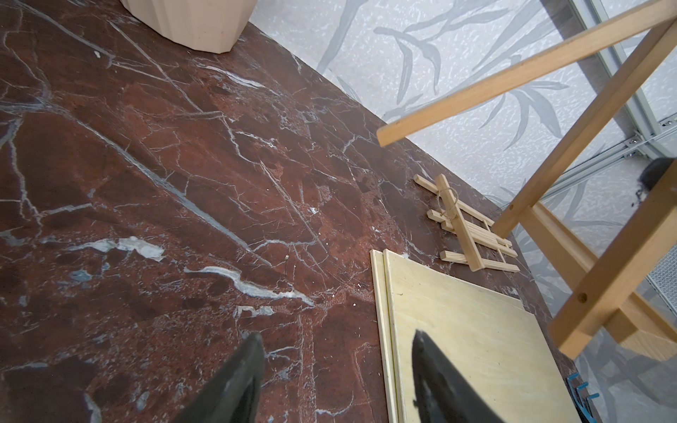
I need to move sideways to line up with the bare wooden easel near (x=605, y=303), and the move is 18.8cm right.
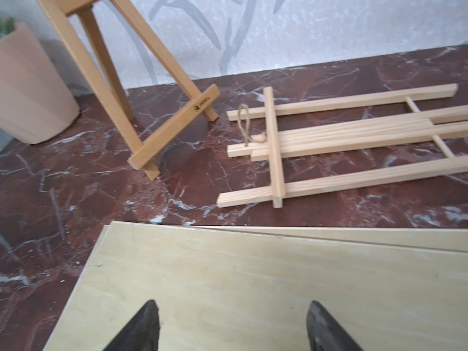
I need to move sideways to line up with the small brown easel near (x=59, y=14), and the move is 21.3cm left.
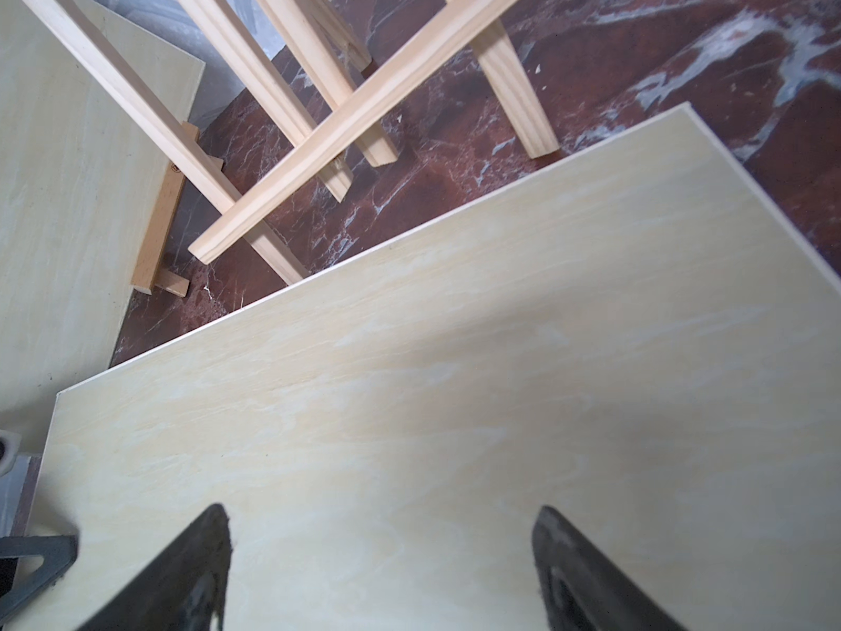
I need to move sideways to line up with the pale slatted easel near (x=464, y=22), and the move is 3.3cm right.
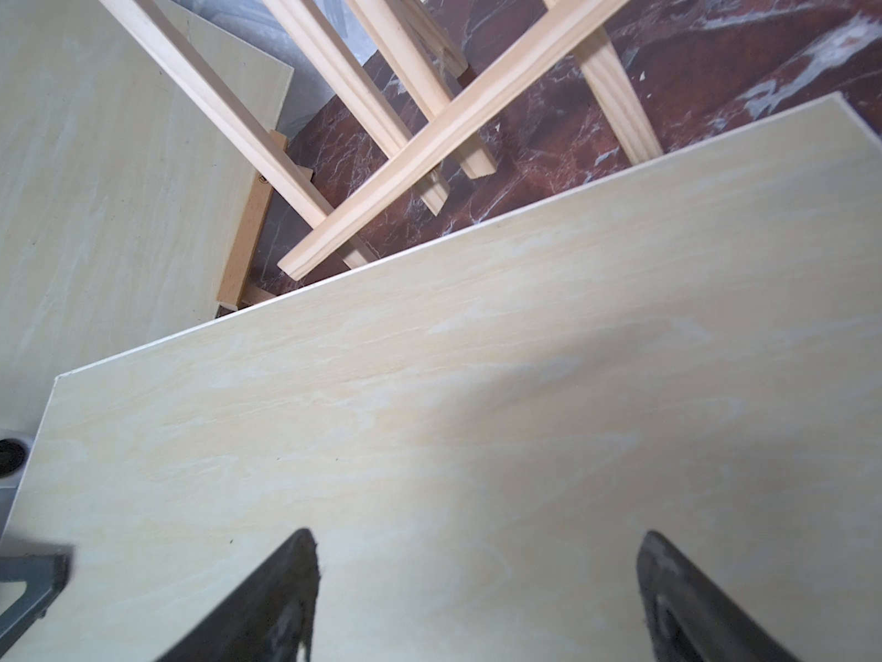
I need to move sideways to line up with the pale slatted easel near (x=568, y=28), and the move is 3.5cm right.
